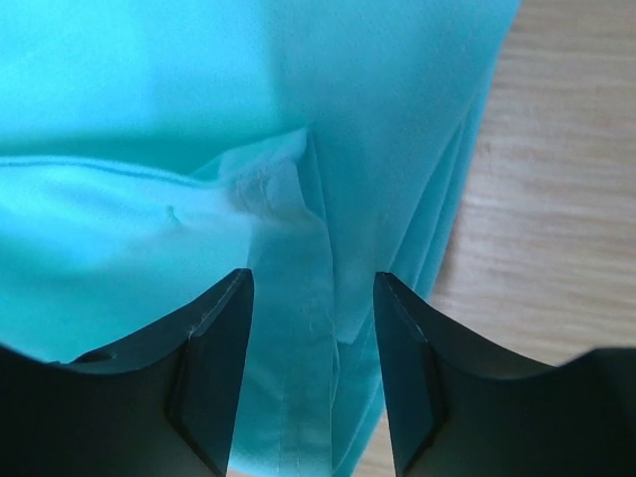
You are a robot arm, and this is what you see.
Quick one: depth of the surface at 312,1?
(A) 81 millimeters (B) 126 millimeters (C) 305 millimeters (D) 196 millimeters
B
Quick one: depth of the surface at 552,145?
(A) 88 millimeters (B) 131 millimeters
B
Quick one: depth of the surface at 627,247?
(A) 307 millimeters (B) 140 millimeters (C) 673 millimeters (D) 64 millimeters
B
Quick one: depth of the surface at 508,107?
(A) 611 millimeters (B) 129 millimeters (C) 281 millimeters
B
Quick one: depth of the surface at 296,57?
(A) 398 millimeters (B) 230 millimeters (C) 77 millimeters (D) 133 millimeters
D
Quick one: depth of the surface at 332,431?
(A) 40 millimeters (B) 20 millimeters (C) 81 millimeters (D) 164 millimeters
D
